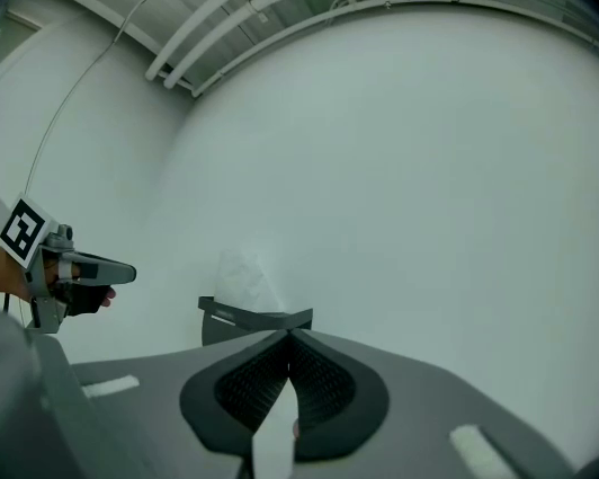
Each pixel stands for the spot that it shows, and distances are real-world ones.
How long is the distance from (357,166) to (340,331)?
33.5 cm

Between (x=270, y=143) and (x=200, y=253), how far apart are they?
0.420 m

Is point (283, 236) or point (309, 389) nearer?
point (309, 389)

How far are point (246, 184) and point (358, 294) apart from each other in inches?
16.97

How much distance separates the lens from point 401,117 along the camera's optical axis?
0.319 metres

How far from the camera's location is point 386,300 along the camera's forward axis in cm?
26.0

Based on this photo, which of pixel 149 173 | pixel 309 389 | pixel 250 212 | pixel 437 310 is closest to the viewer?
pixel 309 389

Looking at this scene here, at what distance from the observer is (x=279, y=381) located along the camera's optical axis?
8.7cm

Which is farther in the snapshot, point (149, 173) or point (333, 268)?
point (149, 173)

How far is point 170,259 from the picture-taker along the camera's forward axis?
0.612 meters

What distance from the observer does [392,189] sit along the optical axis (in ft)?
0.986

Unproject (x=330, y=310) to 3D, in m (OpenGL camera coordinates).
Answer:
(0.058, -0.131, -0.298)

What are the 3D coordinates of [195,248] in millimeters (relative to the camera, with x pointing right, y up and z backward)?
(-364, -29, -537)

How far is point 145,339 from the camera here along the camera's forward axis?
60.7 centimetres

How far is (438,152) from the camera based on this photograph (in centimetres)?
26.8

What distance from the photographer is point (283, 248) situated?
0.376 m

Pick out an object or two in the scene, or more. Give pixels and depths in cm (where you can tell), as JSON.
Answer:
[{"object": "roll", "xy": [242, 280]}, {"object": "holder", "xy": [238, 320], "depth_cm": 24.7}]

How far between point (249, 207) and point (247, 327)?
12.56 inches
